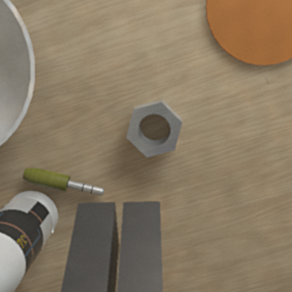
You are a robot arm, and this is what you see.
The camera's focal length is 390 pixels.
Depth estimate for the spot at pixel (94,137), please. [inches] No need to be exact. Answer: about 13 inches
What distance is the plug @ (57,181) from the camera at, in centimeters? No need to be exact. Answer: about 32 centimeters
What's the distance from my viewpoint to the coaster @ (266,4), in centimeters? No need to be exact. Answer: about 28 centimeters
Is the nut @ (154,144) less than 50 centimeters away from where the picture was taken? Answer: yes
